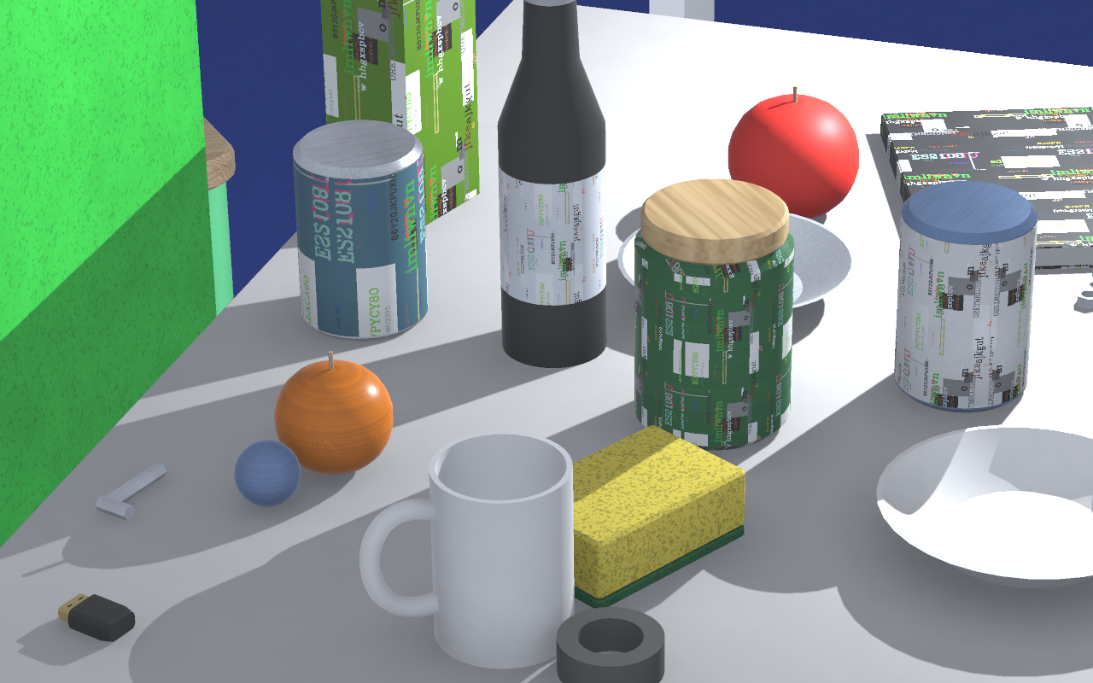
Let me know the depth of the can at pixel 965,295. [cm] Just the number.
176

What is the true 3D distance from the book at pixel 1009,159 to point 669,278, in cm? Just the number.
41

I'm trying to tell which is farther from the camera, point 1070,111 or the plug at pixel 97,617.
point 1070,111

Let me know the depth of the book at pixel 1009,159. [cm] Just the number.
205

What's the spatial distance between point 1070,111 and point 1086,62, in cm? Just the number.
226

